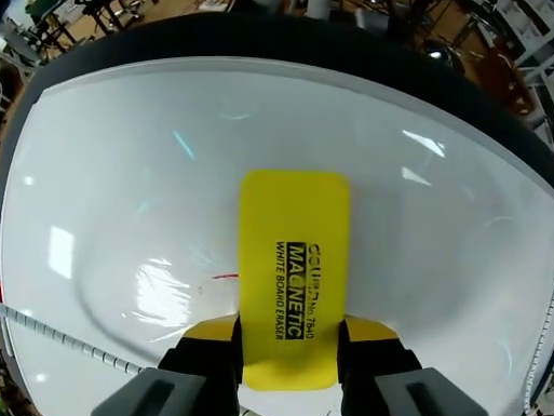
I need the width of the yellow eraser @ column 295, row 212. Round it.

Roughly 4 cm.

